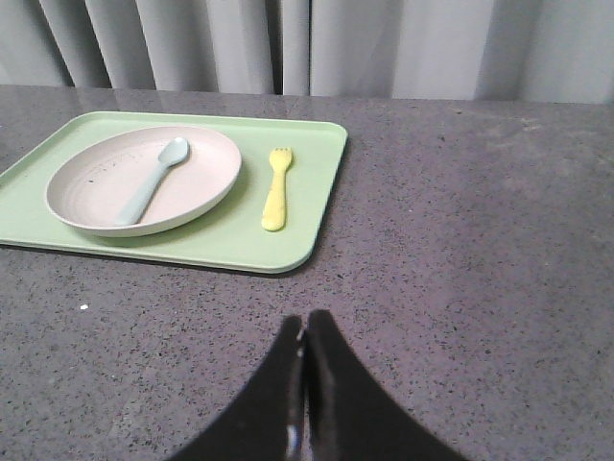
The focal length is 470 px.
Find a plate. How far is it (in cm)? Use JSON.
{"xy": [92, 186], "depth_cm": 51.8}
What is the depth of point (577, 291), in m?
0.368
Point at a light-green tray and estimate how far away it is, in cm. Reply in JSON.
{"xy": [226, 239], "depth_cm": 44.1}
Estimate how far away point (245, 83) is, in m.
0.713
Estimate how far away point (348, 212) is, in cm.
46.6
